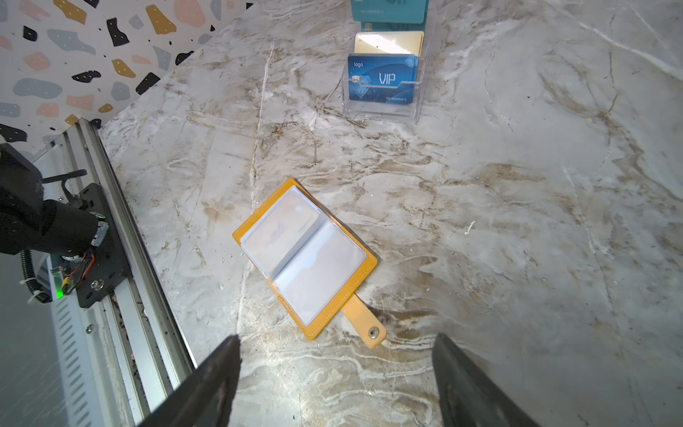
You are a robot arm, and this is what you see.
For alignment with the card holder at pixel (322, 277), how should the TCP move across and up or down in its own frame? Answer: 1.3 cm to the left / 8.9 cm down
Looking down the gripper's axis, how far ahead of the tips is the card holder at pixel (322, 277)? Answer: 13.9 cm
